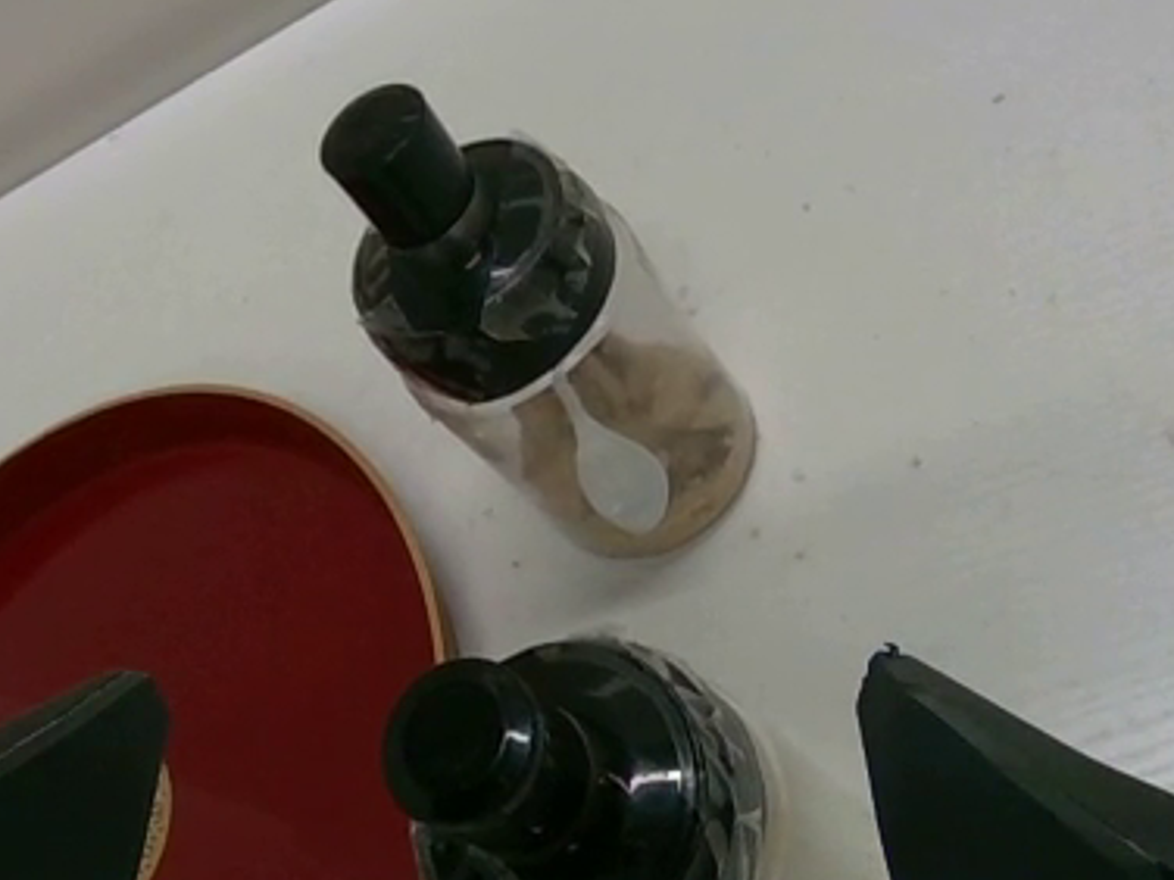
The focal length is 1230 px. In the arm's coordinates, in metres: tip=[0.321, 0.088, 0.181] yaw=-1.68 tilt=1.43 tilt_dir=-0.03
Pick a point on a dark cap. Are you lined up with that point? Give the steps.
Dark cap: at (638, 831)
Spot straight below the gripper: (688, 813)
Gap right in the image ≈ -0.008 m
Gap up in the image ≈ -0.003 m
Image right, in the arm's axes = (cos(yaw), sin(yaw)) = (cos(-1.68), sin(-1.68)) = (-0.109, -0.994)
Image up, in the arm's axes = (-sin(yaw), cos(yaw)) = (0.994, -0.109)
Move = gap right · image right + gap up · image up = -0.008 · (-0.109, -0.994) + (-0.003) · (0.994, -0.109) = (-0.002, 0.008) m
New position = tip + move = (0.321, 0.088) + (-0.002, 0.008) = (0.319, 0.096) m
Distance to move = √((-0.002)² + 0.008²) = 0.008 m
Lined up (within 0.02 m)? 0.008 < 0.02, so yes
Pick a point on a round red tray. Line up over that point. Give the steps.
Round red tray: at (217, 585)
Spot straight below the gripper: (688, 813)
Gap right in the image ≈ -0.203 m
Gap up in the image ≈ 0.137 m
Image right, in the arm's axes = (cos(yaw), sin(yaw)) = (cos(-1.68), sin(-1.68)) = (-0.109, -0.994)
Image up, in the arm's axes = (-sin(yaw), cos(yaw)) = (0.994, -0.109)
Move = gap right · image right + gap up · image up = -0.203 · (-0.109, -0.994) + 0.137 · (0.994, -0.109) = (0.158, 0.187) m
New position = tip + move = (0.321, 0.088) + (0.158, 0.187) = (0.479, 0.275) m
Distance to move = √(0.158² + 0.187²) = 0.245 m
Lined up to begin with (within 0.02 m)? 0.245 ≥ 0.02, so no
